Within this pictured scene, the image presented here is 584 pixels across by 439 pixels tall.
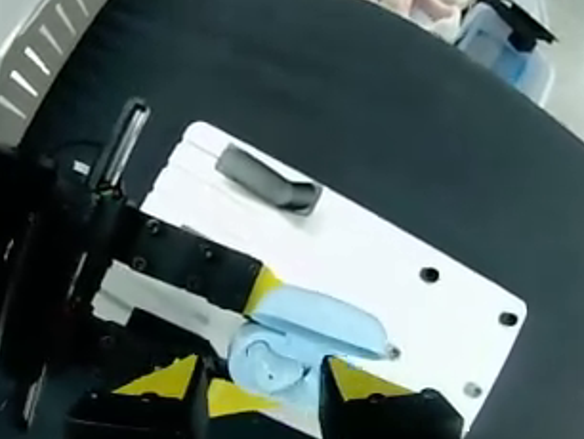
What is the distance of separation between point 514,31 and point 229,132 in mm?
1017

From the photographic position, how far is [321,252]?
0.897ft

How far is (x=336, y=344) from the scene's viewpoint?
0.427 ft

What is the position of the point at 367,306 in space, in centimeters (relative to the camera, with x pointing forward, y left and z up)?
(27.2, -5.3, -6.0)

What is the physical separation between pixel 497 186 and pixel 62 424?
39.8 centimetres

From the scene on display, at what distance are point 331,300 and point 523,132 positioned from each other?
0.933ft

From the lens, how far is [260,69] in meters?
0.295

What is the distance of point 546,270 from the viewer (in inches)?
11.63

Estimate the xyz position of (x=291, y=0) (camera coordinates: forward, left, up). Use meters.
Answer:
(0.306, -0.002, 0.185)

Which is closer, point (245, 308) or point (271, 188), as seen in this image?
point (245, 308)

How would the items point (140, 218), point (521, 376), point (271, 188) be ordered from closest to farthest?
point (140, 218) → point (271, 188) → point (521, 376)

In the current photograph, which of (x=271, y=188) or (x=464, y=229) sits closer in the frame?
(x=271, y=188)

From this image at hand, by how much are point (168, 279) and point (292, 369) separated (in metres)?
0.053

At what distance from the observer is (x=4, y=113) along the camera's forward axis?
0.235 meters

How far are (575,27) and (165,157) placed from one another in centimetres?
180.1

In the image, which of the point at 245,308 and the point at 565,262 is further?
the point at 565,262

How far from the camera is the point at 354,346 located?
127mm

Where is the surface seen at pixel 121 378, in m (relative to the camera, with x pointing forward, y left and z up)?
(0.129, 0.061, -0.059)

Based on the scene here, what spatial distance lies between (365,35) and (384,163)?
0.112 meters

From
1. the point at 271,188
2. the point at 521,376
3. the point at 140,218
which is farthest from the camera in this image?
the point at 521,376

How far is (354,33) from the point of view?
30.6cm

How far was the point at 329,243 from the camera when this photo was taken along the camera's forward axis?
10.82 inches

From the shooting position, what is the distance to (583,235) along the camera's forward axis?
0.994ft
